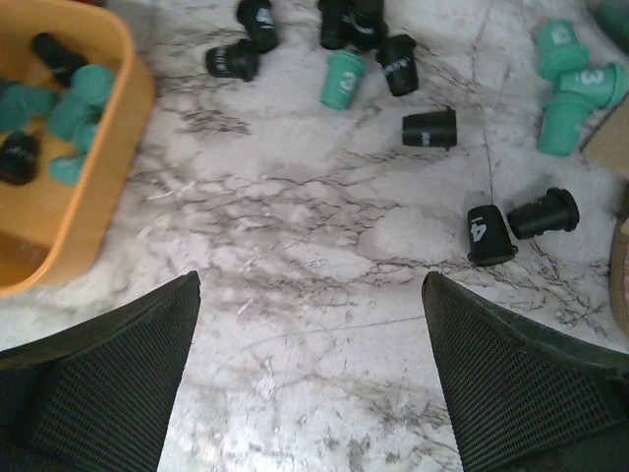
distance from camera to the spot at (144, 371) (metres) = 0.101
the spot at (411, 249) → the spot at (147, 384) length (metres) = 0.254
the spot at (278, 302) distance from viewpoint (metres) = 0.325
shallower of the spot at (46, 307) and the spot at (147, 384) = spot at (147, 384)
